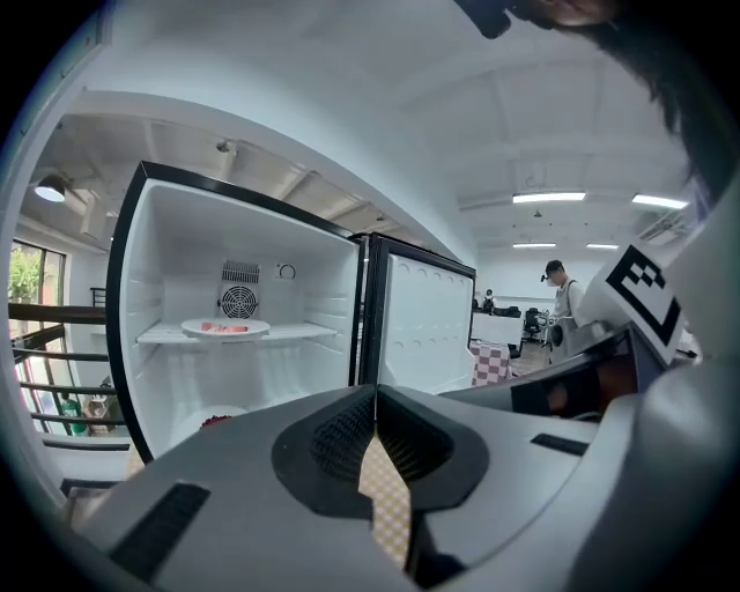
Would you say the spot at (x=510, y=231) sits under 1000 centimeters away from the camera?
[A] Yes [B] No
A
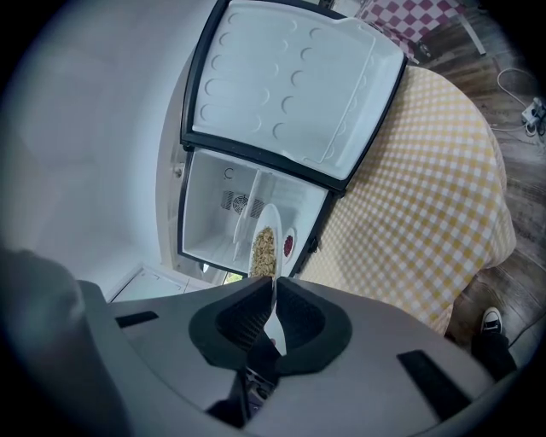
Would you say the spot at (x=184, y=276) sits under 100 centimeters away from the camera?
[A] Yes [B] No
B
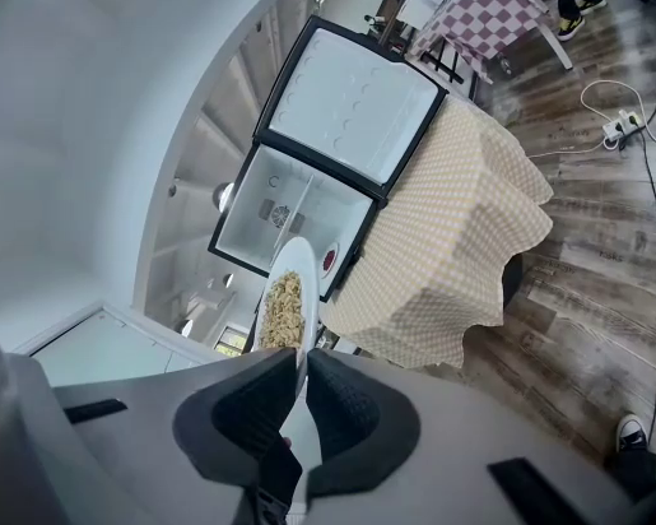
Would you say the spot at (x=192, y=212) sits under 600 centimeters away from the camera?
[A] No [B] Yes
B
